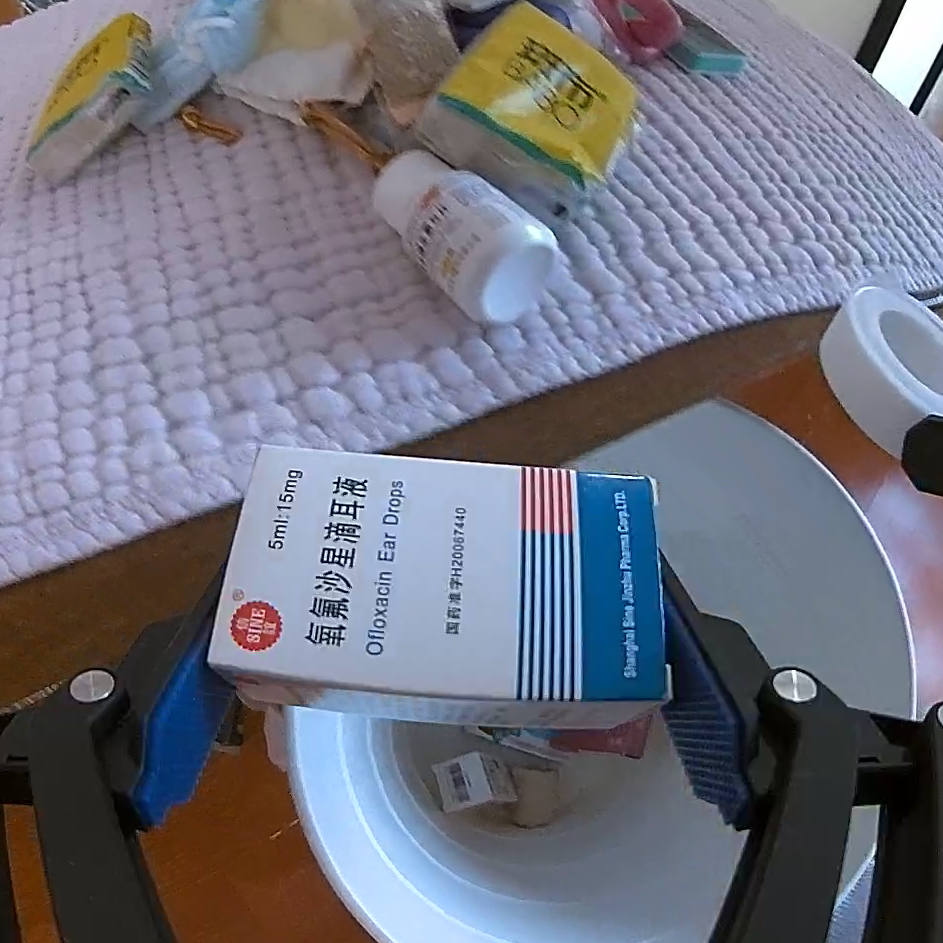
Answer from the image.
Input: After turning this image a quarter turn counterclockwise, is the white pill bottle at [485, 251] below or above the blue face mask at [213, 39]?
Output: above
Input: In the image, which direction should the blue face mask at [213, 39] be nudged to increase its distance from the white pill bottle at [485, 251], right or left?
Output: left
